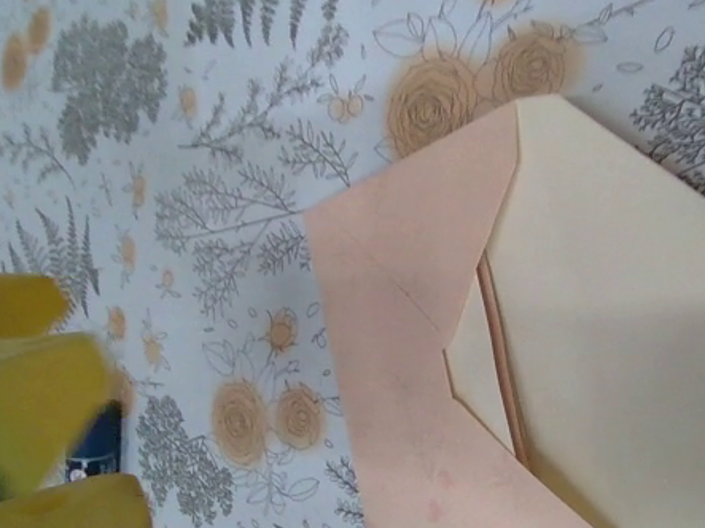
What's the spacing between the jaw tips and the envelope near (654, 320)?
A: 112 mm
B: 58 mm
C: 30 mm
D: 16 mm
=> A: 112 mm
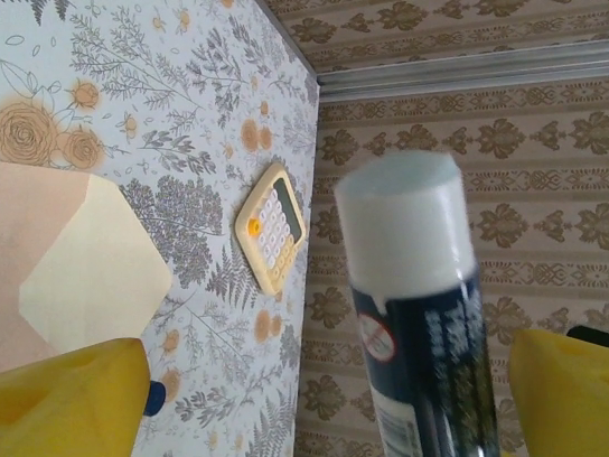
What's the spacing between the jaw tips and the peach envelope?
A: 1014 mm
B: 512 mm
C: 258 mm
D: 130 mm
=> C: 258 mm
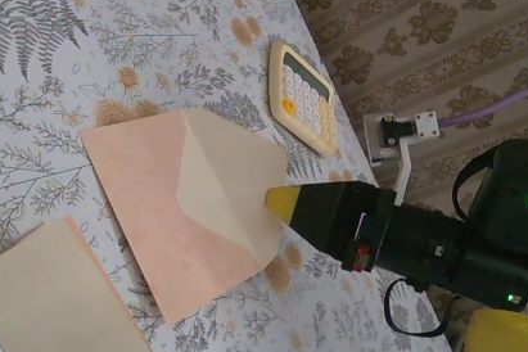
What's the spacing between the jaw tips and the salmon-pink envelope near (185, 175)?
A: 652 mm
B: 355 mm
C: 1200 mm
=> B: 355 mm
